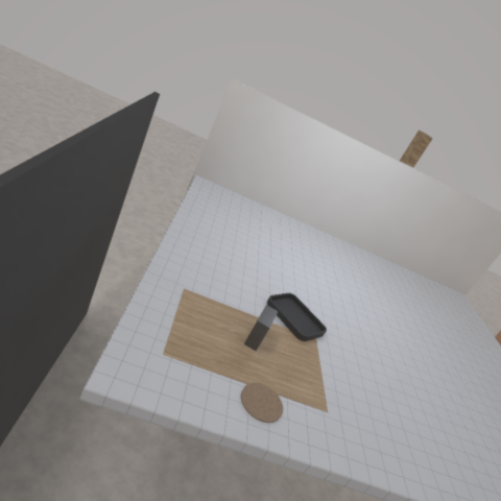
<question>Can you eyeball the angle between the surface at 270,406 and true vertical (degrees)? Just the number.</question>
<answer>90</answer>
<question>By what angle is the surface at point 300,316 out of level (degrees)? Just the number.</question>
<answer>1</answer>
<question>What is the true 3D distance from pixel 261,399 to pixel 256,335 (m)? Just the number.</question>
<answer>0.143</answer>
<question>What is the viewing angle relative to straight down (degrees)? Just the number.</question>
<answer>64</answer>
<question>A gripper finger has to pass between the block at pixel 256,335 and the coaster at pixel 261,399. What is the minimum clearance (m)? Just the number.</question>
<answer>0.093</answer>
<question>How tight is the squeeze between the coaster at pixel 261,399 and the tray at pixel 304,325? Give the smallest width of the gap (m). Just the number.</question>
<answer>0.208</answer>
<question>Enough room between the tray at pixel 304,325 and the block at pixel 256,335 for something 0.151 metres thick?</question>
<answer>no</answer>
